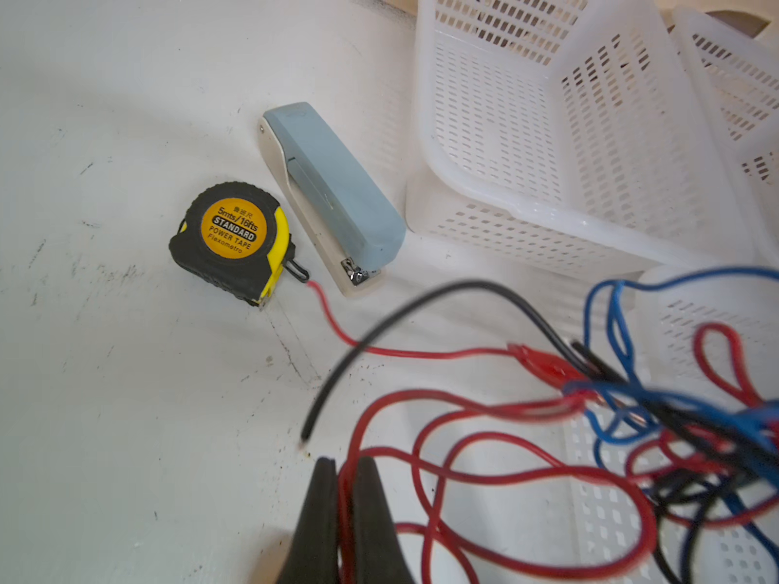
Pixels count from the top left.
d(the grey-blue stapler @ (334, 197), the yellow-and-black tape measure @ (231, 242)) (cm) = 7.2
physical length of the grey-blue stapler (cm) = 13.8
